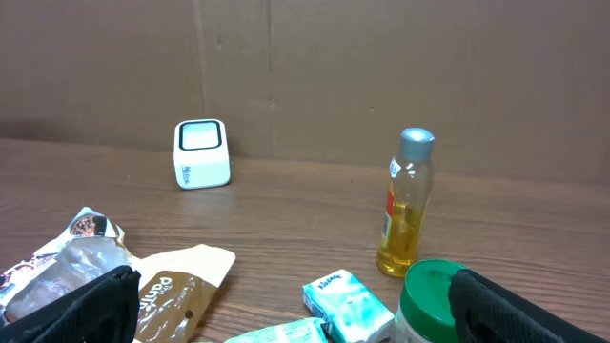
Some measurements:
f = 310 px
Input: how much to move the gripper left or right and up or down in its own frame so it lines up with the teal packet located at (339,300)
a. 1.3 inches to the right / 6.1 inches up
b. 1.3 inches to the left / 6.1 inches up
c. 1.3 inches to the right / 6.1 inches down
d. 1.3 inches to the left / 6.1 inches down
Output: c
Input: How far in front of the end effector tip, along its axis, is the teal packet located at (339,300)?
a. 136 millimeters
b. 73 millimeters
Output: a
